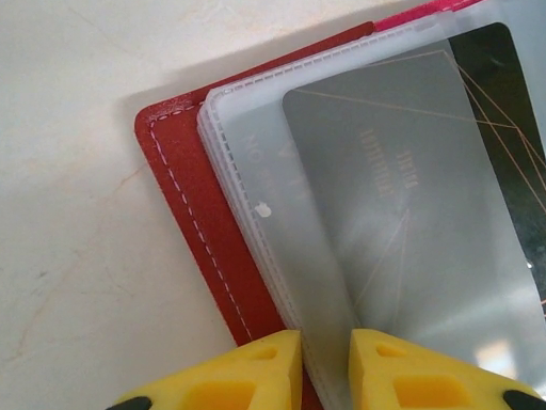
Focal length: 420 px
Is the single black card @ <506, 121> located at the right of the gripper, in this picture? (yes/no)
Yes.
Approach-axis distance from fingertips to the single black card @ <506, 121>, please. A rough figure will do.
3 cm.
